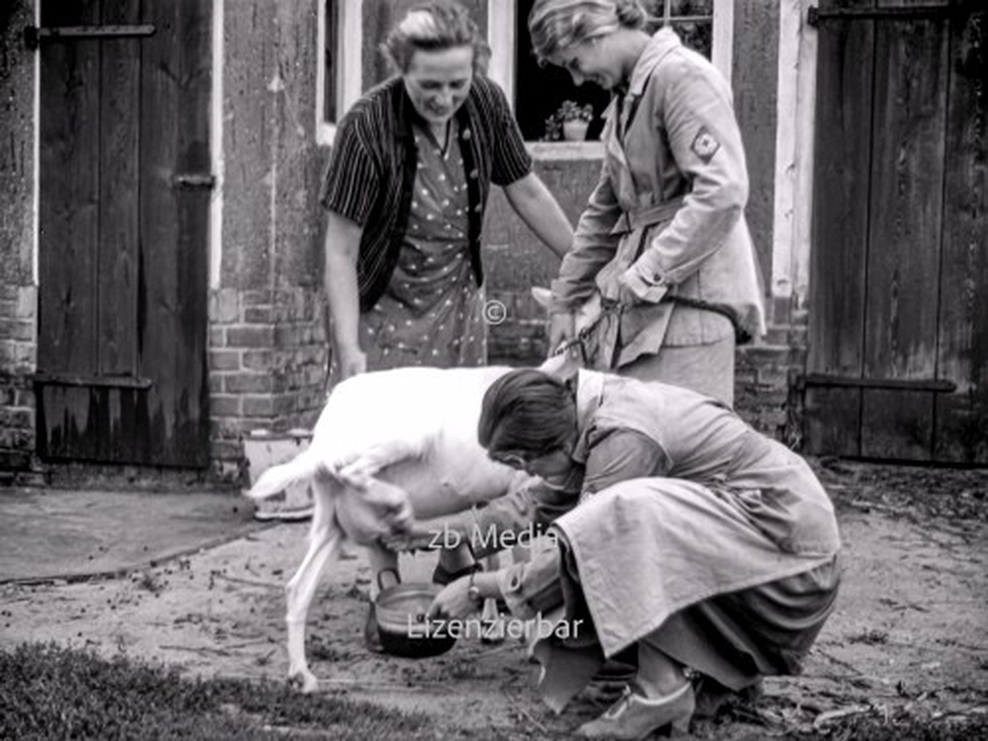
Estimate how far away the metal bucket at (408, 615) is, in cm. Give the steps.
Edge pixels: (372, 628), (450, 628)
True size ~ 20.8 cm
Size in the image = 450 - 372 = 78 px
Focal length ~ 1530 px
Distance = focal length * true size / size in the image = 1530 * 20.8 / 78 = 408.0 cm
